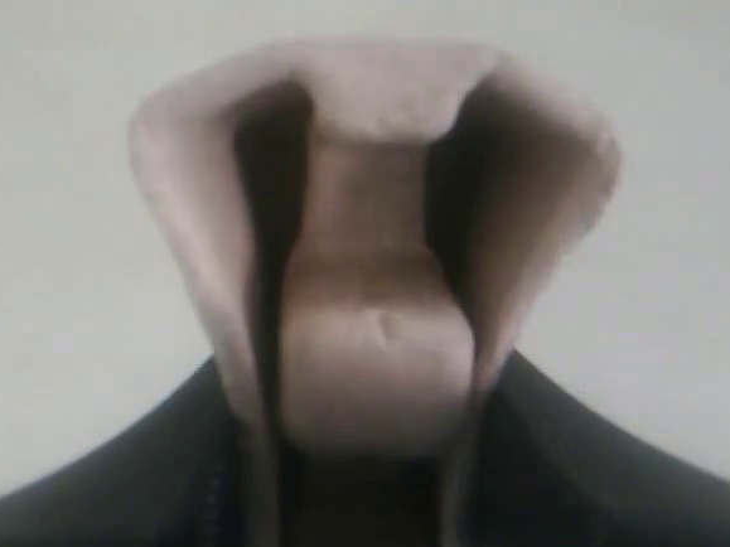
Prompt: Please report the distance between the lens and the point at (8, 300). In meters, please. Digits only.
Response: 0.314

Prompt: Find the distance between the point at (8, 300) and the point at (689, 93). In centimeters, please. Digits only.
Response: 31.9

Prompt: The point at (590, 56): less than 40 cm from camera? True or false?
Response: True.

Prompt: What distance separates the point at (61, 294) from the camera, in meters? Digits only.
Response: 0.306

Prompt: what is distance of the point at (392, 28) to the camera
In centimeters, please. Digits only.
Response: 24.2

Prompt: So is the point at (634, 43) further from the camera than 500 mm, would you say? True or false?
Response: False.

